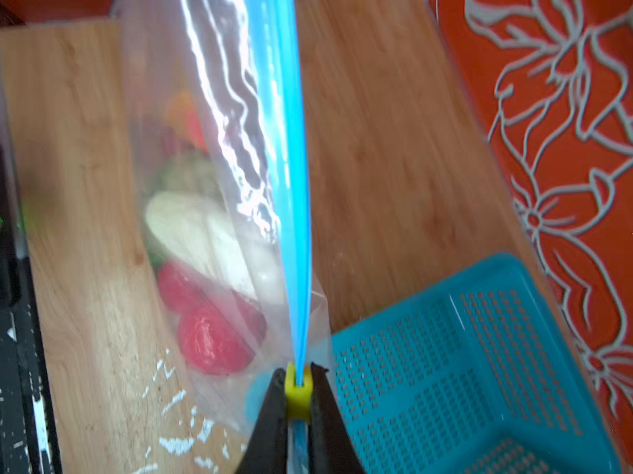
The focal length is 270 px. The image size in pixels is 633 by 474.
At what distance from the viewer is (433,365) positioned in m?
0.398

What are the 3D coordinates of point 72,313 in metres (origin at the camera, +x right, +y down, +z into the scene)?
(-0.294, 0.087, 0.302)

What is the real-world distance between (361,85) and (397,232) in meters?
0.249

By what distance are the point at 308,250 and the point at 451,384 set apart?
0.436 metres

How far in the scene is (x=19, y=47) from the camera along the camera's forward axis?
0.336 metres

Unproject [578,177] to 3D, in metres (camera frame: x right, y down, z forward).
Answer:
(0.391, -0.084, 0.425)

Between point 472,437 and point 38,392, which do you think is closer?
point 38,392

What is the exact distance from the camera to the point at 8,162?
311mm

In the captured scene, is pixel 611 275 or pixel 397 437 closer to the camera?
pixel 397 437

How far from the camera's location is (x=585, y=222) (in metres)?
0.434

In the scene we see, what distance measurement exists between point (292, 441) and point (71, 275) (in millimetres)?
372

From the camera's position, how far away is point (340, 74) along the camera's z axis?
0.457 m

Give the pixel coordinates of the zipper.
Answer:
(292, 185)

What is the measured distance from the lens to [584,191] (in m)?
0.424

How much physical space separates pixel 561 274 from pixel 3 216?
82.1cm

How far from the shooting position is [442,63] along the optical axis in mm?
516

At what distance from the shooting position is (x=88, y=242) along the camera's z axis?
318 mm

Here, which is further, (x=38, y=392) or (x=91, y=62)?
(x=91, y=62)
